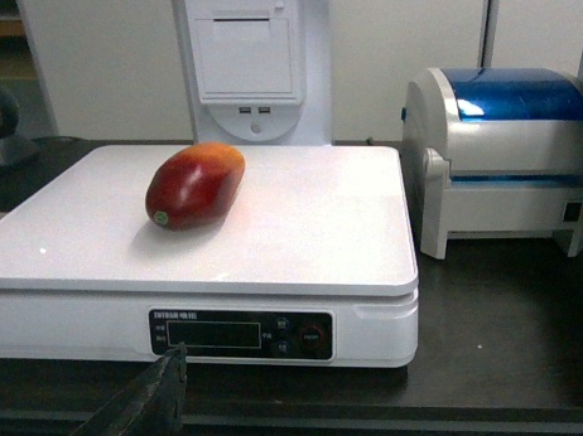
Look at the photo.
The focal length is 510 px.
In 3D, how far are the fingertips from the blue lid @ (515, 155) in cm? Leave out the unit.
=> 42.8
Euclidean distance, fingertips → the fruit @ (196, 184) in cm? Leave out the unit.
=> 31.7
